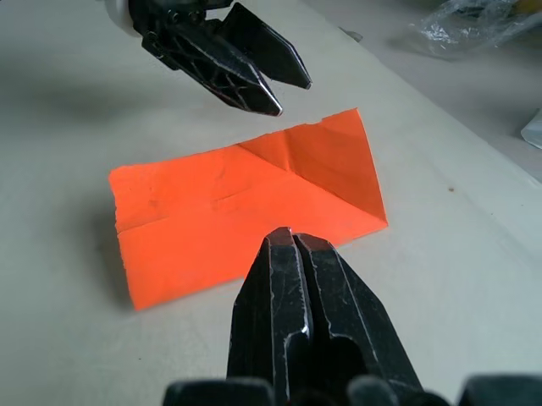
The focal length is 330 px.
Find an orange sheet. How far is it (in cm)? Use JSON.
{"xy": [196, 215], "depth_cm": 18.2}
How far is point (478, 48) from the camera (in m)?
0.34
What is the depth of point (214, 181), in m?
0.19
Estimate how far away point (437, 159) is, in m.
0.24
